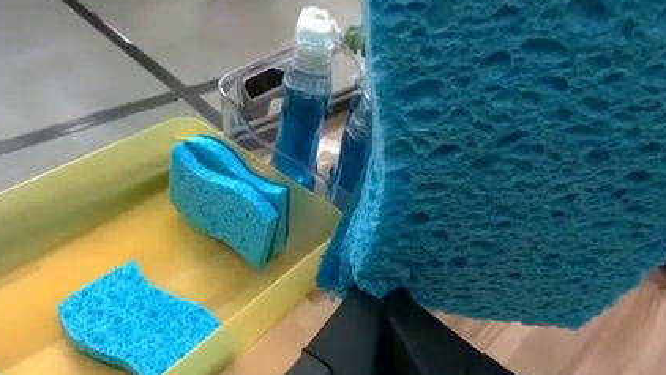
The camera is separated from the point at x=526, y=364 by 38.9 centimetres.
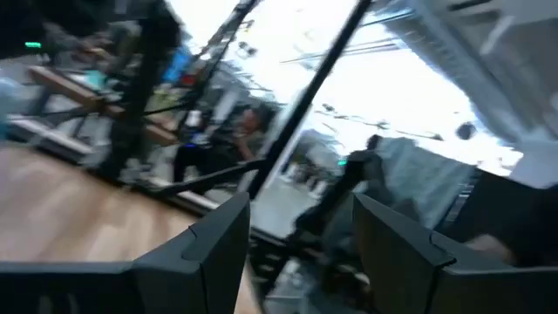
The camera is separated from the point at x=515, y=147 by 381.6 centimetres.
